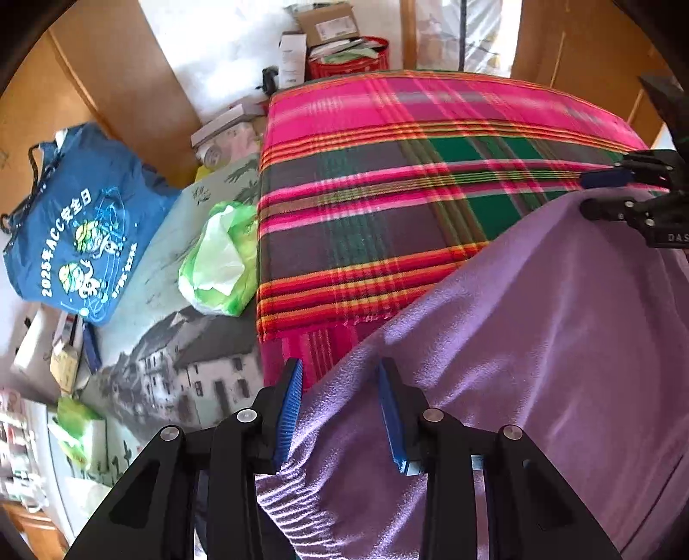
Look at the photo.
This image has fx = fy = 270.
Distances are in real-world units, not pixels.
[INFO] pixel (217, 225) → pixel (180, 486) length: 291 millimeters
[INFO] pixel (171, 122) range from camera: 658 millimeters
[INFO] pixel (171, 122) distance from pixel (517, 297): 1097 millimeters
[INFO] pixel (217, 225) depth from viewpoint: 283 millimeters
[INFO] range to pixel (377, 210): 165 millimeters
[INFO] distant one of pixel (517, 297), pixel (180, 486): pixel (517, 297)
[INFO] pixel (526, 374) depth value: 107 millimeters
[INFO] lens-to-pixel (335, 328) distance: 139 millimeters
